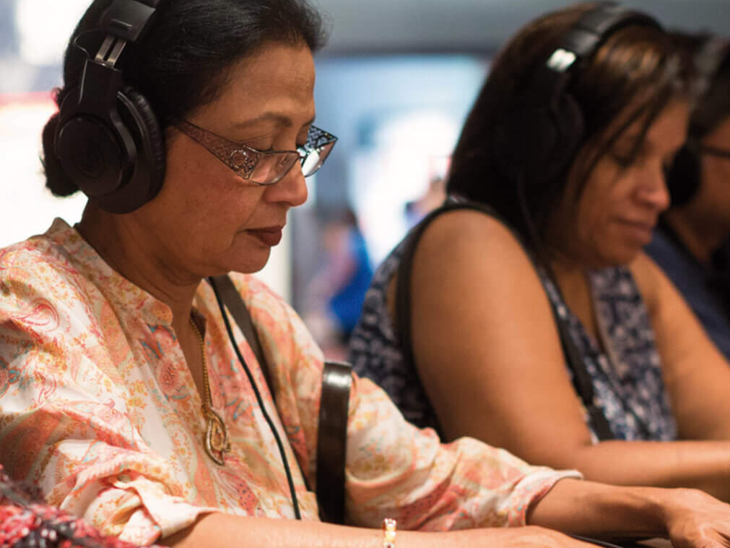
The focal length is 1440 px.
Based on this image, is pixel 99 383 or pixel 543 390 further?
pixel 543 390

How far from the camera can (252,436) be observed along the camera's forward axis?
1.56m

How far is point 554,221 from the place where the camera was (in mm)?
2095

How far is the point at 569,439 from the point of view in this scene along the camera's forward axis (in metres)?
1.83

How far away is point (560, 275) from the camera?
7.03ft

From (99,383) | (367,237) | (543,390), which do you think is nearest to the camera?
(99,383)

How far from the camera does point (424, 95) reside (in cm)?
466

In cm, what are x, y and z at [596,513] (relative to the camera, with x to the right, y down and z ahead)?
(25, 26, 157)

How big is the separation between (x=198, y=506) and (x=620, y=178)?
38.1 inches

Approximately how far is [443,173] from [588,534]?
88 centimetres

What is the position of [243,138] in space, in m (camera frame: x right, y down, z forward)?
(-0.12, -0.14, 1.46)

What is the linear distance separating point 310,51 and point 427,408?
60cm

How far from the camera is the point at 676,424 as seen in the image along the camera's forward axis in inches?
93.5

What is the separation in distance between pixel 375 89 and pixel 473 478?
3.12 m

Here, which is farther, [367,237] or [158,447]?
[367,237]

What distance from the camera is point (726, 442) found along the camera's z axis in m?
1.90

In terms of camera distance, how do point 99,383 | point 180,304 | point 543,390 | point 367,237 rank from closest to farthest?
point 99,383, point 180,304, point 543,390, point 367,237

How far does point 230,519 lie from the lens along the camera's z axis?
4.06 feet

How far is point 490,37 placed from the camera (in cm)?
464

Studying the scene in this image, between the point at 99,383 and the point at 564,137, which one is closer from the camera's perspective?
the point at 99,383

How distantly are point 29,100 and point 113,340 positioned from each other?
2.56 metres

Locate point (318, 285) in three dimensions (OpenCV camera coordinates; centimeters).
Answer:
(-15, 4, 461)

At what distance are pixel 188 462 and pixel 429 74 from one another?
3347 millimetres
